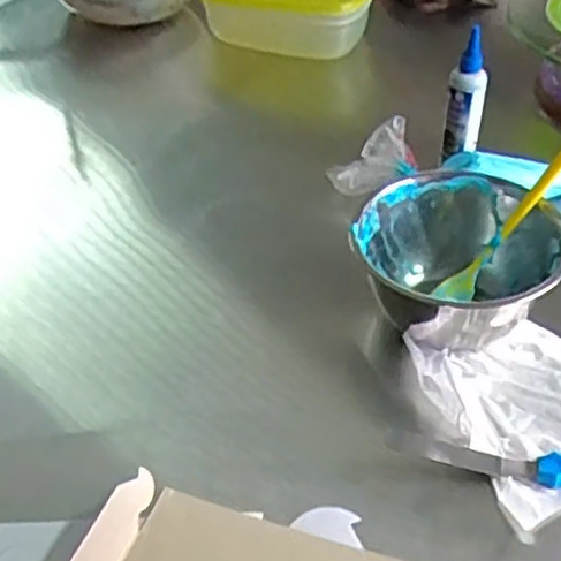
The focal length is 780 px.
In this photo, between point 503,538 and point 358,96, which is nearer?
point 503,538

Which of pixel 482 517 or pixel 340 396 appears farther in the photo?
pixel 340 396

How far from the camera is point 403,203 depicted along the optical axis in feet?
2.276

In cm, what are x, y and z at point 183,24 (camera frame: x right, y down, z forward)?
(-12.8, -34.6, 112.9)

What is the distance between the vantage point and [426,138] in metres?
1.095

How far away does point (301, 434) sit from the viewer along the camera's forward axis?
2.000 feet

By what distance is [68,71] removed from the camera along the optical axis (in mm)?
1114

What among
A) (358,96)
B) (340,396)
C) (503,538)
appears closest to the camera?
(503,538)

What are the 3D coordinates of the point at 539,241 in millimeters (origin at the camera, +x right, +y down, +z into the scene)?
(222, -33, 654)

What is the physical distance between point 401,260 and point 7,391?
37.2cm

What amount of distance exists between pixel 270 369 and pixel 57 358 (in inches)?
7.58

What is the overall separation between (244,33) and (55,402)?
0.577 meters

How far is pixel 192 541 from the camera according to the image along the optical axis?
1.694 ft

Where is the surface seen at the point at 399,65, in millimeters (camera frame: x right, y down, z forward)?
(173, -304, 1140)

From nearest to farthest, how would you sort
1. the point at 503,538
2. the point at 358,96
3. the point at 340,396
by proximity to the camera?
the point at 503,538
the point at 340,396
the point at 358,96

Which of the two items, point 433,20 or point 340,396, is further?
point 433,20

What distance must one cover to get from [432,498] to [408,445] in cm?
4.1

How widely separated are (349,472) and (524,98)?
0.656 meters

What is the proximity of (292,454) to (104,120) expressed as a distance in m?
0.704

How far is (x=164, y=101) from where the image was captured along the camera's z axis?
1145 millimetres

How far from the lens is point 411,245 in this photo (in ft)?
2.318

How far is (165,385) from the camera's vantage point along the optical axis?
644 mm

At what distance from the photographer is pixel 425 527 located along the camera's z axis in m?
0.519
